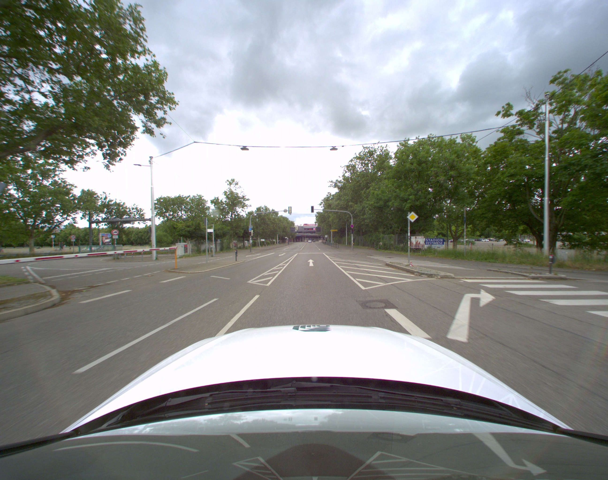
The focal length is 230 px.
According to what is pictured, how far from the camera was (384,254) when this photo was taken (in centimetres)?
2344

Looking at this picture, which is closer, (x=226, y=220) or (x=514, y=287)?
(x=514, y=287)

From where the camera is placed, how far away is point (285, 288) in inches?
289

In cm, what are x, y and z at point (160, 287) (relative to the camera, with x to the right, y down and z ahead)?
(-527, 171, 811)

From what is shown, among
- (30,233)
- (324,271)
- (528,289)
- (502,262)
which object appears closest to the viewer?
(528,289)

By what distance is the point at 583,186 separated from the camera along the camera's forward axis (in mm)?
15815

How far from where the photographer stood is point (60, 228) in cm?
3374

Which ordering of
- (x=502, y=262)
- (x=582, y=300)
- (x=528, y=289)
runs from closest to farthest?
1. (x=582, y=300)
2. (x=528, y=289)
3. (x=502, y=262)

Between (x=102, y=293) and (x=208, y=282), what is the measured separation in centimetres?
315

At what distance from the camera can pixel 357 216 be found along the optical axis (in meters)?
38.1

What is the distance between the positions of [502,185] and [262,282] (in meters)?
25.0

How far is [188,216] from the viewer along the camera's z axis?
5593 centimetres

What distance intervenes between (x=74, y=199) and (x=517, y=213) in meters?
53.7

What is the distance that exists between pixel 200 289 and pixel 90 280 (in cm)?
717

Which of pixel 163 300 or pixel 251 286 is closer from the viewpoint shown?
pixel 163 300

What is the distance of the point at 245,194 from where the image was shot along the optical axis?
35.7 m

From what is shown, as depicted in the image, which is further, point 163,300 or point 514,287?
point 514,287

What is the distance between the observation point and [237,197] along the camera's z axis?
36384 mm

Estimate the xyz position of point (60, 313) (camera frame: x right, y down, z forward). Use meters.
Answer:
(-5.73, 1.70, 5.26)

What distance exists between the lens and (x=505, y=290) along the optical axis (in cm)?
717

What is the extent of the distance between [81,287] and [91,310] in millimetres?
4770

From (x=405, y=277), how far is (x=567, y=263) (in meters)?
13.8

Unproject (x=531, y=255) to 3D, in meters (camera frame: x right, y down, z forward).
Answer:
(16.97, 1.27, 17.29)
